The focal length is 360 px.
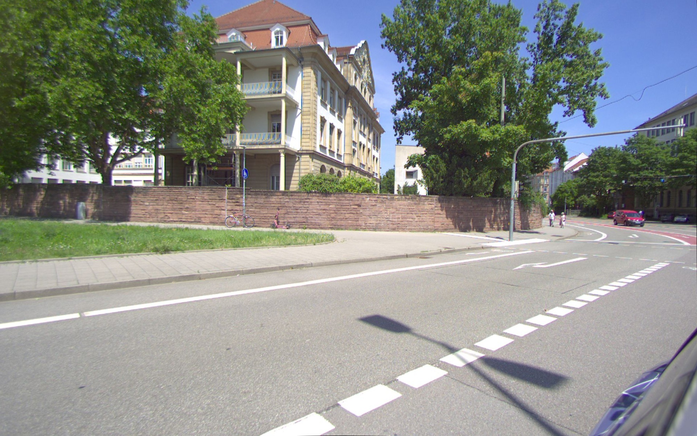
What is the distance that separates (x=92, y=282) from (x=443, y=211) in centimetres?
2026

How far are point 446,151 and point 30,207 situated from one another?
103 feet

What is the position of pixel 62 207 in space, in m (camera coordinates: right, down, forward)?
(-19.52, -0.43, 24.96)

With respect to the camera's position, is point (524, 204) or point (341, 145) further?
point (341, 145)

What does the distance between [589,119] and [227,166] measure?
30145mm

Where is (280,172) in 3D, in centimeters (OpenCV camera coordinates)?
(-553, -342, 3123)

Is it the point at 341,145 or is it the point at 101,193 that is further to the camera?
the point at 341,145

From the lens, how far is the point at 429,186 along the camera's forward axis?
23.9m

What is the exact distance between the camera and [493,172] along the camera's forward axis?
76.1 ft

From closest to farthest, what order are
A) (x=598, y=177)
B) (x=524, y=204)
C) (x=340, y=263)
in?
1. (x=340, y=263)
2. (x=524, y=204)
3. (x=598, y=177)

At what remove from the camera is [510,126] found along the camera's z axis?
21495mm

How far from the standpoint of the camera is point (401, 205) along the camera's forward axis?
74.0ft

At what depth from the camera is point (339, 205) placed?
21.7 meters

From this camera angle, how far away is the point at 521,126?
2105 cm

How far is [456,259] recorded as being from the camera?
11.5 m

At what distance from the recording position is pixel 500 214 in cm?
2627

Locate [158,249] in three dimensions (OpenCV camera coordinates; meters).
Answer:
(-5.17, 0.96, 10.07)

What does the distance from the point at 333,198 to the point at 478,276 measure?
13921 mm

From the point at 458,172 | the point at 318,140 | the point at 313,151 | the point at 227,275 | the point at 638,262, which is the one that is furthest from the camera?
the point at 318,140

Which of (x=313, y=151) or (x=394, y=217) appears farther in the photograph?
(x=313, y=151)

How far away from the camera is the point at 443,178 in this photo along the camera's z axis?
2324 cm

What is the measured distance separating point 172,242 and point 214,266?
460 centimetres

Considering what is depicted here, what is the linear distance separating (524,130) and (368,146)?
3556 cm
